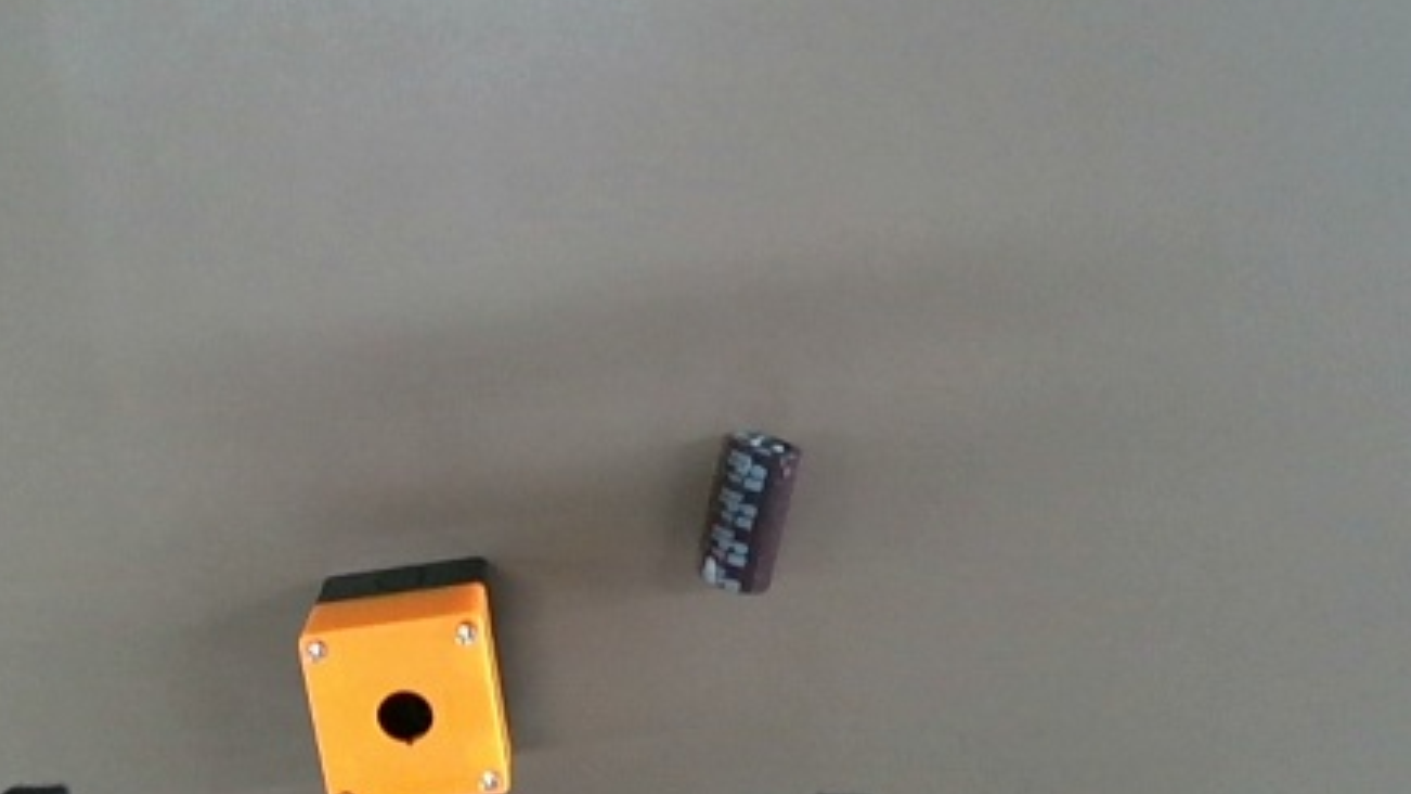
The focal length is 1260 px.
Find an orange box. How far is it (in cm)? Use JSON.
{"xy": [395, 642], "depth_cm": 48.4}
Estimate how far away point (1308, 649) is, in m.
0.56
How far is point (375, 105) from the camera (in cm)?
50.0
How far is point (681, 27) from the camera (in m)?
0.50
